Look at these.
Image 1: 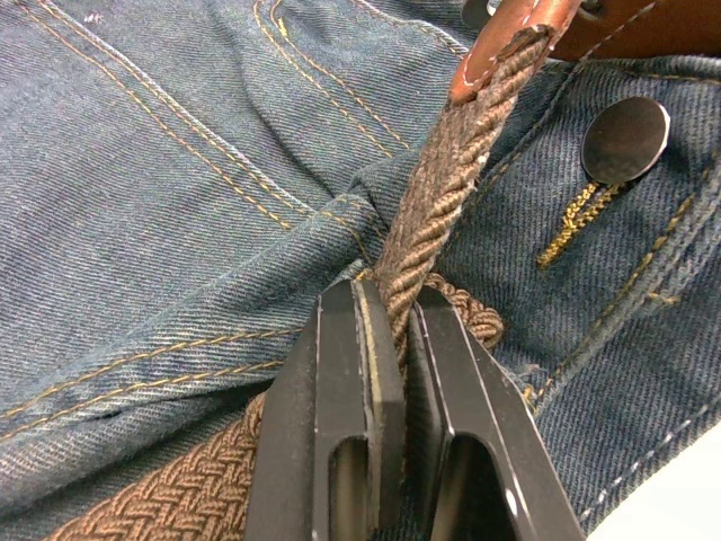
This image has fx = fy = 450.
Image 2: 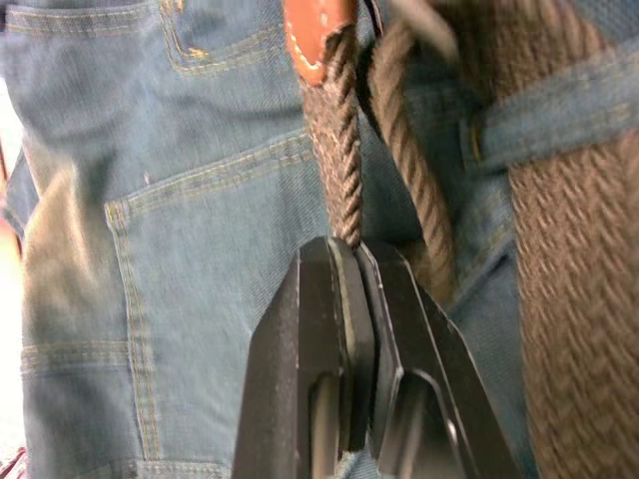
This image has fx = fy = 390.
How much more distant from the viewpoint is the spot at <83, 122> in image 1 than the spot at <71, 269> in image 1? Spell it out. twenty-two millimetres
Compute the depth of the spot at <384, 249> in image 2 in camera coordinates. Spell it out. eighty-one millimetres
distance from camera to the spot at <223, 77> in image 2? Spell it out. one hundred fifty millimetres
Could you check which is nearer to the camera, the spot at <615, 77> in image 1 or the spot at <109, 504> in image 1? the spot at <109, 504> in image 1
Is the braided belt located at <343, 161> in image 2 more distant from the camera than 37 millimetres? yes
